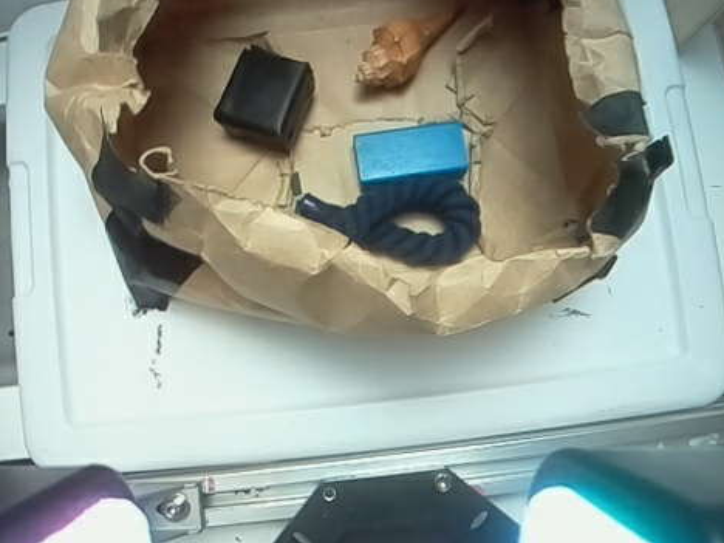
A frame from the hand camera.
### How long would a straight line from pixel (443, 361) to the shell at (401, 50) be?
About 7.0 in

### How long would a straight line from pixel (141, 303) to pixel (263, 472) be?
About 4.7 in

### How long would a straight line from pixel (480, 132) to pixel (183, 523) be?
About 11.1 in

